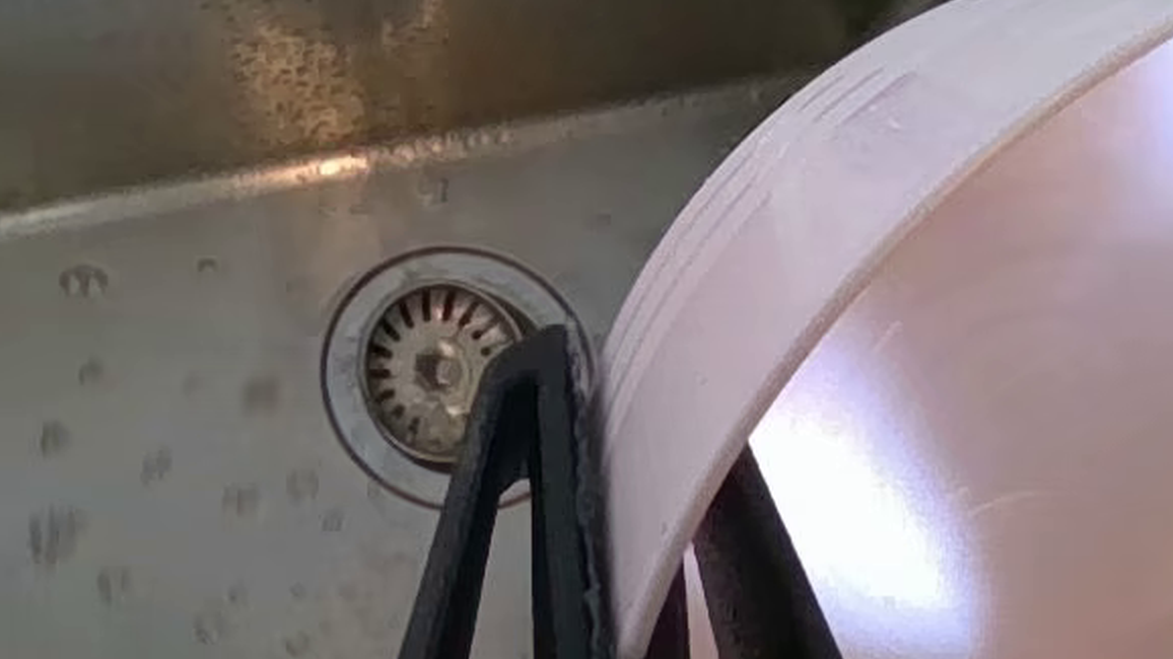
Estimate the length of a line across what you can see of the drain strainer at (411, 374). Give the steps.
True size ≈ 11.0 cm
Endpoints: (352, 454), (498, 257)
Size in pixels = √((498 - 352)² + (454 - 257)²) = 245 px
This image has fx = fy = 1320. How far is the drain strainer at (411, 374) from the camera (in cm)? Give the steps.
Distance = focal length · true size / size in pixels = 1320 · 11.0 / 245 = 59.3 cm
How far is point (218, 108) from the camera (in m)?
0.515
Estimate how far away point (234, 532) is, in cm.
52.8
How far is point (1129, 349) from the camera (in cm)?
17.9
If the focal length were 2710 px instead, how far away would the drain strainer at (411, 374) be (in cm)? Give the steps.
Distance = focal length · true size / size in pixels = 2710 · 11.0 / 245 = 121.7 cm
